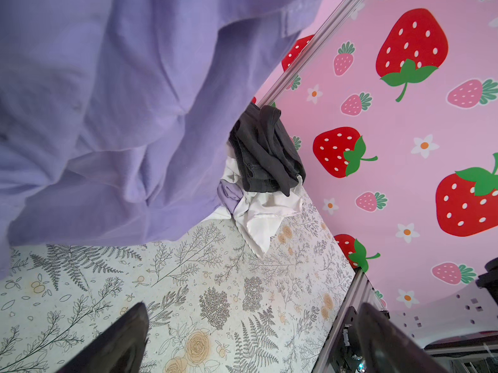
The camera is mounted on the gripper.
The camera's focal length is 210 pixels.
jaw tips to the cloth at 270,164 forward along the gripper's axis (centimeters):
37
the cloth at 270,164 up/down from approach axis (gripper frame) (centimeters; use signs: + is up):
-7
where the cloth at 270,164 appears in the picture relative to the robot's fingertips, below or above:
above
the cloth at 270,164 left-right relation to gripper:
right
